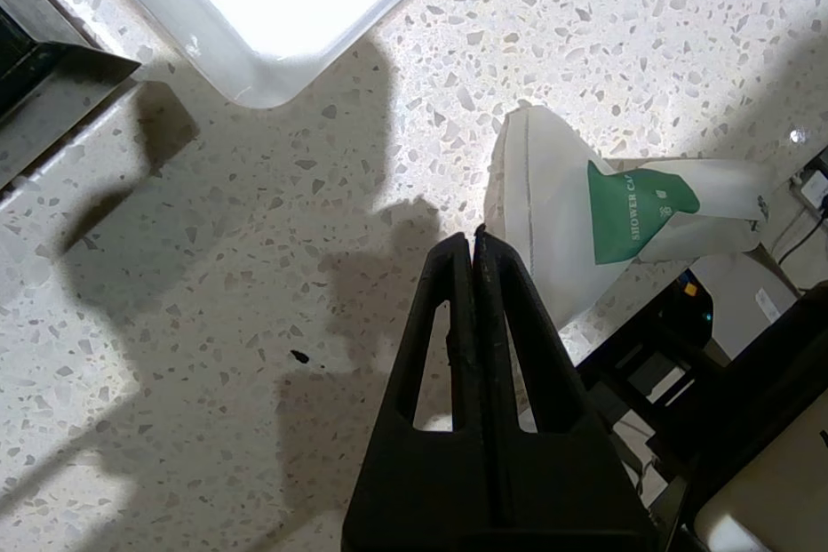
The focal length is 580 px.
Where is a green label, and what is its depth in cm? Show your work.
Pixel: (641, 196)
Edges: (590, 213), (699, 204)
Span in the image = sqrt((699 - 590)^2 + (213 - 204)^2) = 109 px
True span: about 2.7 cm
Distance from the camera = focal length * true span / span in the image = 580 * 2.7 / 109 = 14.4 cm
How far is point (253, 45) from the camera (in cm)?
16.0
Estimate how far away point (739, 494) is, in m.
0.274
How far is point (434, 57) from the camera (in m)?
0.168
